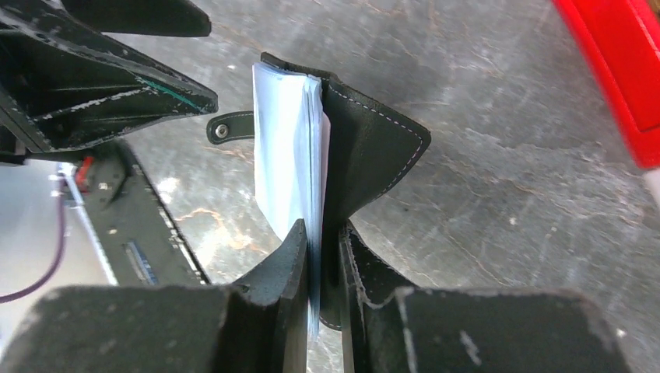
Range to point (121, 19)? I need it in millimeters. It's roughly 198mm from the lens.
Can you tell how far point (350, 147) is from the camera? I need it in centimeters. That's 12.5cm.
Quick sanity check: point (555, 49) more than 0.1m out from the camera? yes
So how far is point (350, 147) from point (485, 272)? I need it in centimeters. They're about 13.2cm apart.
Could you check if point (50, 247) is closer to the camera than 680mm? yes
